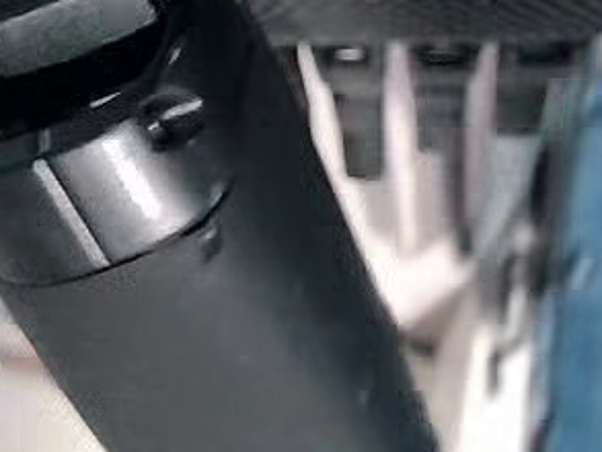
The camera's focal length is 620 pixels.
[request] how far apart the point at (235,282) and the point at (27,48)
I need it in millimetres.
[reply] 33 millimeters
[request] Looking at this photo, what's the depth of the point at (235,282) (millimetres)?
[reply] 76 millimeters
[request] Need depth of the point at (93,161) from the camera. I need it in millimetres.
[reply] 68 millimeters
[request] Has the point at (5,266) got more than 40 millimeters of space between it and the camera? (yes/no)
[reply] yes
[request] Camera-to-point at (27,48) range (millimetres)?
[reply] 69 millimeters
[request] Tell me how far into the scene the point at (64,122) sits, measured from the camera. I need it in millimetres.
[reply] 68 millimeters
